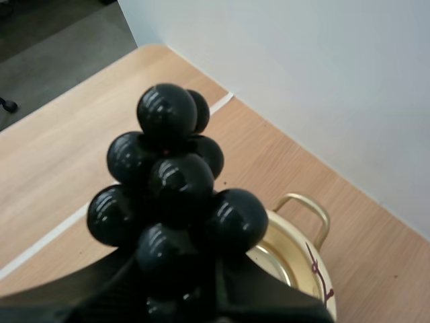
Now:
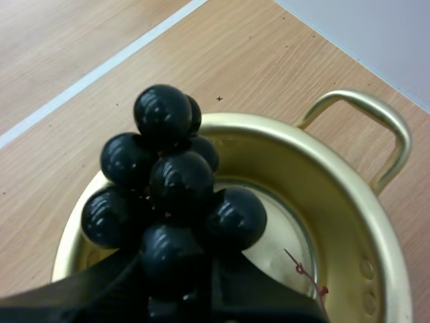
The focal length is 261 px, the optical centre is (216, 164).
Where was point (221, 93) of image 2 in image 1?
[226, 179]
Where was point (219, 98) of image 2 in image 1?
[225, 182]
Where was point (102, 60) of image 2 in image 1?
hidden
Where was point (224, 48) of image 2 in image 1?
[227, 147]
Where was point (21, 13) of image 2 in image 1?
[86, 122]
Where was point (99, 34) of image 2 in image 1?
hidden
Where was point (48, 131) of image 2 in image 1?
hidden
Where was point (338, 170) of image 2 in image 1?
[294, 235]
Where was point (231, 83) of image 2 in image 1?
[232, 171]
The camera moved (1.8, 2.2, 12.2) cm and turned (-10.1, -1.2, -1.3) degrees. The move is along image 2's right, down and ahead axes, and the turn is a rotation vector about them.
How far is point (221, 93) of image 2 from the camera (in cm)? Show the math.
In image 1: (226, 179)
Lens distortion: small
Without the rotation = (226, 179) rotated by (10.1, 1.2, 1.3) degrees = (232, 133)
Disparity in y = 133 - 93 = 40 px
Pixels from centre = 133 - 164 = -31 px
Depth = (focal length * move down - pixels from centre * move ahead) / disparity = (261 * 2.2 - (-31) * 12.2) / 40 = (574.2 - (-378.2)) / 40 = 952.4 / 40 = 23.8 cm
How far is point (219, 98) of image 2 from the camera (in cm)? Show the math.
In image 1: (225, 182)
Lens distortion: small
Without the rotation = (225, 182) rotated by (10.1, 1.2, 1.3) degrees = (231, 136)
Disparity in y = 136 - 98 = 38 px
Pixels from centre = 136 - 164 = -28 px
Depth = (focal length * move down - pixels from centre * move ahead) / disparity = (261 * 2.2 - (-28) * 12.2) / 38 = (574.2 - (-341.6)) / 38 = 915.8 / 38 = 24.1 cm
